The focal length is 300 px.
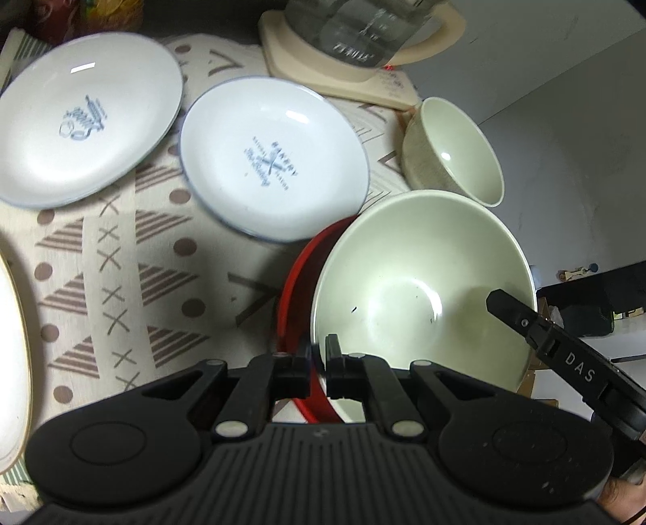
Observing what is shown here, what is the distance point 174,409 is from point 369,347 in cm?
15.5

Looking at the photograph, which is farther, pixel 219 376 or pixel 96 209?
pixel 96 209

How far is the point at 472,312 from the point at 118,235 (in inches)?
10.47

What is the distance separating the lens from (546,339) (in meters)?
0.117

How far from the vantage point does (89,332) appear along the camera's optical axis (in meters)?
0.163

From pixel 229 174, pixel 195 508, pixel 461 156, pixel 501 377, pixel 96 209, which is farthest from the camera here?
pixel 461 156

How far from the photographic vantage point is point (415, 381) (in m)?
0.087

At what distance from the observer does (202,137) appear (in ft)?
0.720

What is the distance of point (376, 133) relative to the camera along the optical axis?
0.336 meters

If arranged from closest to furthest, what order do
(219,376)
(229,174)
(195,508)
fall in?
(195,508) < (219,376) < (229,174)

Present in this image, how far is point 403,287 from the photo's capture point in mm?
203

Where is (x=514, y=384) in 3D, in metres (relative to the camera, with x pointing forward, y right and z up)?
(0.153, 0.124, -0.075)

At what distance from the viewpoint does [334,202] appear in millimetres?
269

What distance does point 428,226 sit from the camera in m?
0.178

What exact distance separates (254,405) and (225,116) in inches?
9.75

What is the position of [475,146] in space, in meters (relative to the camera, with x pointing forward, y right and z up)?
(0.345, 0.209, 0.162)

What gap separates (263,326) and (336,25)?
291 mm

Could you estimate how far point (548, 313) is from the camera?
3.595 ft

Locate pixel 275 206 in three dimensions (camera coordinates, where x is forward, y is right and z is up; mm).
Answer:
(251, -38, 51)

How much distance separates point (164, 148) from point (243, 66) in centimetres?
13.6

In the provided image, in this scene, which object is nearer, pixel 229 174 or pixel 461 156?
pixel 229 174

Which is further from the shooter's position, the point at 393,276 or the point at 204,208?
the point at 204,208

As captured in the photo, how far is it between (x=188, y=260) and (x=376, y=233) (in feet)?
0.447
